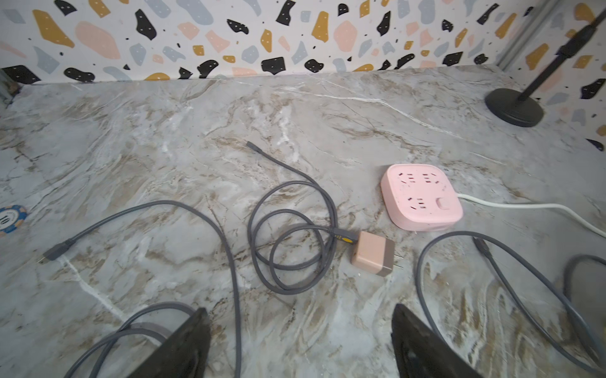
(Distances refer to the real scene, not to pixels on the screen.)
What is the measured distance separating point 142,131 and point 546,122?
0.832m

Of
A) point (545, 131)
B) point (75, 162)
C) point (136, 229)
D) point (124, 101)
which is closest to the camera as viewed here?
point (136, 229)

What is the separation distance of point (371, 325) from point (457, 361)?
20.3 cm

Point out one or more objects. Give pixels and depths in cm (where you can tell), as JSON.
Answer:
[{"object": "tan charger", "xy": [372, 257], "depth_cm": 25.6}, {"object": "coiled grey cable", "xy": [292, 229]}]

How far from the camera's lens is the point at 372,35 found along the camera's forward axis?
0.506 m

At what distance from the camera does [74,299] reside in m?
0.233

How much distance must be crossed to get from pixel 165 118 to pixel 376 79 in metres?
0.470

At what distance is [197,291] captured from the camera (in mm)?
247

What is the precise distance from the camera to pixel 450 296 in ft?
0.868

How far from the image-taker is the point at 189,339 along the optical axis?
0.251 ft

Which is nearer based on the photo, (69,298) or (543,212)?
(69,298)

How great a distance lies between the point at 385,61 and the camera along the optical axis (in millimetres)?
560

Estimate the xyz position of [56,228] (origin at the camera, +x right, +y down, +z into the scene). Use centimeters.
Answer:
(-31.0, 3.7, 27.1)

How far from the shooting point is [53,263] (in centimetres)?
25.0

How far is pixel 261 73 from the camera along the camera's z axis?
0.519 metres

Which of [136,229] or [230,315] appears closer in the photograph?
[230,315]

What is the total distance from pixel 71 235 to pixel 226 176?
201mm

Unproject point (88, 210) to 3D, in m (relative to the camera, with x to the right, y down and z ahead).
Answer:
(-0.285, 0.017, 0.287)
